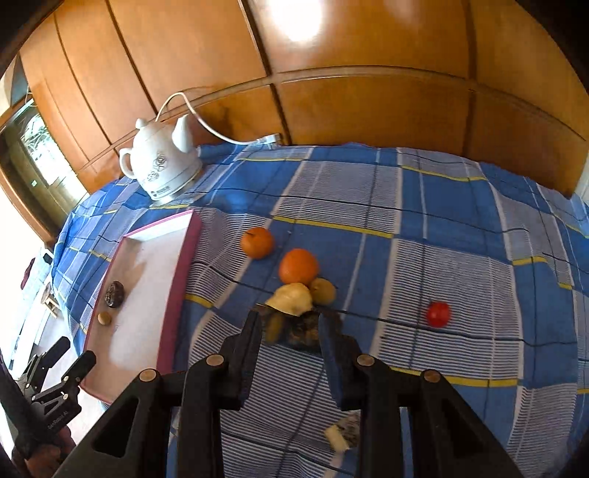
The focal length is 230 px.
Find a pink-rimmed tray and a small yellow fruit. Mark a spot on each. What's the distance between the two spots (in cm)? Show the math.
Pink-rimmed tray: at (152, 259), depth ≈ 32.9 cm
Small yellow fruit: at (322, 289), depth ≈ 21.8 cm
Offset in the image plane ≈ 26.5 cm
Depth offset = 32.9 − 21.8 = 11.1 cm
Distance = √(offset in the image plane² + depth offset²) = √(26.5² + 11.1²) = 28.7 cm
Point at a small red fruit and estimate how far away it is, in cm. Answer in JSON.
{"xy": [438, 311], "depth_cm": 17.2}
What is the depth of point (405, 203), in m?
0.283
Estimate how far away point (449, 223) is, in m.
0.245
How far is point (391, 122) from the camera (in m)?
0.351
